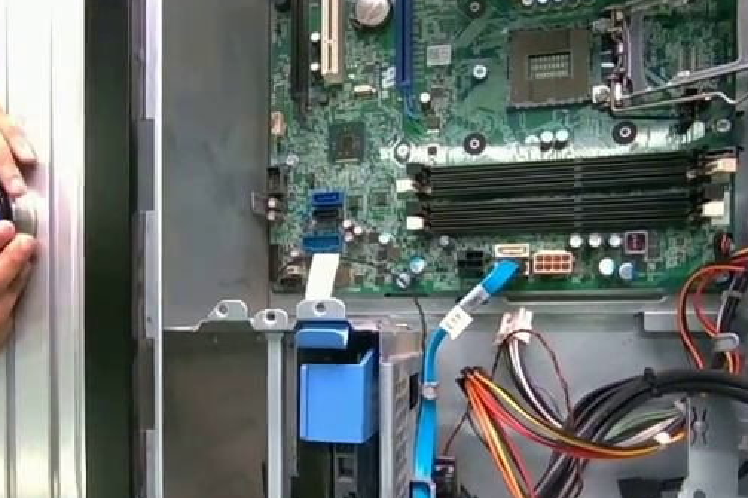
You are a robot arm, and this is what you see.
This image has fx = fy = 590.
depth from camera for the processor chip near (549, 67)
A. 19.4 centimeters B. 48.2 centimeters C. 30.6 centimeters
C
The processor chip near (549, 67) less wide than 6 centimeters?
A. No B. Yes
B
